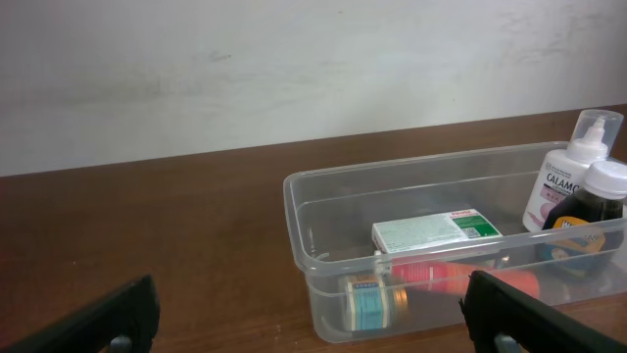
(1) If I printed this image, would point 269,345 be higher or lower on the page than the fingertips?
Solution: Point 269,345 is lower in the image.
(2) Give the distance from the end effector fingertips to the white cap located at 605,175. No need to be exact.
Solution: 29 centimetres from the fingertips.
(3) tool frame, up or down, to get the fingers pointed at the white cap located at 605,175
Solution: Move the gripper down.
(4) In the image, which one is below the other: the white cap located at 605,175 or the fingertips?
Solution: The fingertips appear below the white cap located at 605,175 in the image.
